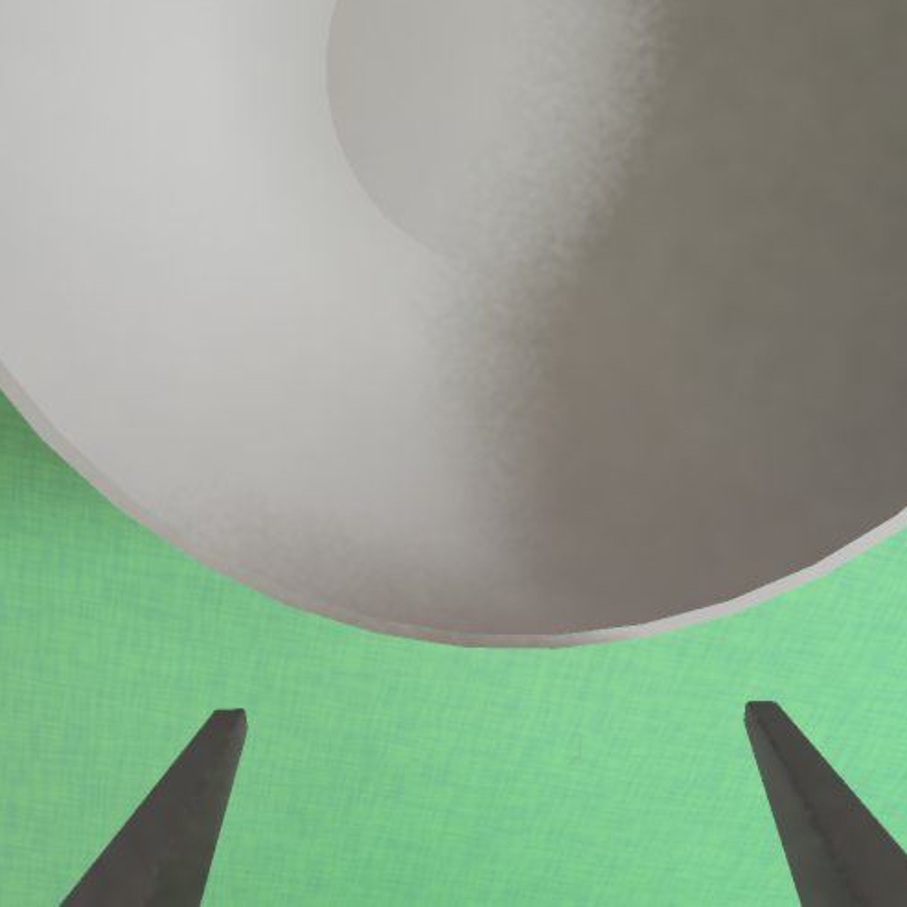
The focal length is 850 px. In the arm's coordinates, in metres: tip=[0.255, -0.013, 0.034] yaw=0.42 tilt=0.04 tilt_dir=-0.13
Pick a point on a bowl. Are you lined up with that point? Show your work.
Bowl: pixel (510, 229)
Where the gripper would land: (481, 508)
Error right in the image ≈ 0.006 m
Error up in the image ≈ 0.068 m
Image right, in the arm's axes = (cos(yaw), sin(yaw)) = (cos(0.42), sin(0.42)) = (0.913, 0.408)
Image up, in the arm's axes = (-sin(yaw), cos(yaw)) = (-0.408, 0.913)
Move = error right × image right + error up × image up = 0.006 × (0.913, 0.408) + 0.068 × (-0.408, 0.913) = (-0.022, 0.065) m
Goal = tip + move = (0.255, -0.013) + (-0.022, 0.065) = (0.233, 0.052) m
Length of the move = √((-0.022)² + 0.065²) = 0.069 m
Lined up (within 0.02 m)? 0.069 ≥ 0.02, so no
